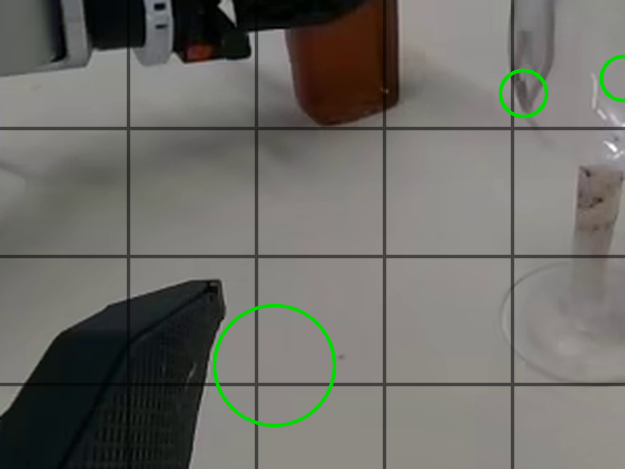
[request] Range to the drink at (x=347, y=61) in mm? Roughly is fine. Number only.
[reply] 423
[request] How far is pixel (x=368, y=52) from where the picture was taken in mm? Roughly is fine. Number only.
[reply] 424
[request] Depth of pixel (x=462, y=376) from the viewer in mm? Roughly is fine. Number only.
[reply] 296
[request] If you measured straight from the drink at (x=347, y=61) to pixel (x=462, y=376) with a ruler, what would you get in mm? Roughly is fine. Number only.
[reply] 193
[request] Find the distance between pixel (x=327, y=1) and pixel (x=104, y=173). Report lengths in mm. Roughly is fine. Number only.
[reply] 141
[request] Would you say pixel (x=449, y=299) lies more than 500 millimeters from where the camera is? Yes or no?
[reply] no
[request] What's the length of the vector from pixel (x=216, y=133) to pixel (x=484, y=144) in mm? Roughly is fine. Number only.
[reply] 142
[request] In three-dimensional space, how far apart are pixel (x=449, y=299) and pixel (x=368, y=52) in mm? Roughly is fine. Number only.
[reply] 157
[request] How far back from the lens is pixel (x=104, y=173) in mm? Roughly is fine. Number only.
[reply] 425
